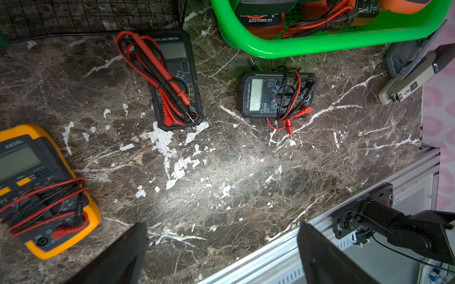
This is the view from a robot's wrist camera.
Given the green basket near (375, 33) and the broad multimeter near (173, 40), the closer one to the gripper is the broad multimeter.
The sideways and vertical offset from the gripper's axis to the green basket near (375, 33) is 19.8 centimetres right and 11.2 centimetres up.
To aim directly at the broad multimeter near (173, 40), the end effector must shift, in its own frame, up.
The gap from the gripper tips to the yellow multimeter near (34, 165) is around 22.8 centimetres.
